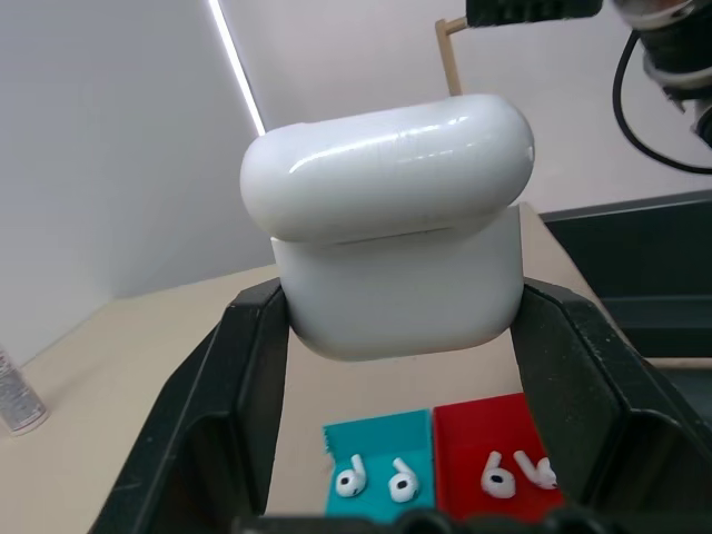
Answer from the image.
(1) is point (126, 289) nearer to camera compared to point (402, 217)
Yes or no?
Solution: no
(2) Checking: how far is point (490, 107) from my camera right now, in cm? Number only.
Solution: 7.0
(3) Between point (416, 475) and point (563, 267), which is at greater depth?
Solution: point (563, 267)
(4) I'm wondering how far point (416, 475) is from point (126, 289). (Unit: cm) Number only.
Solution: 77.4
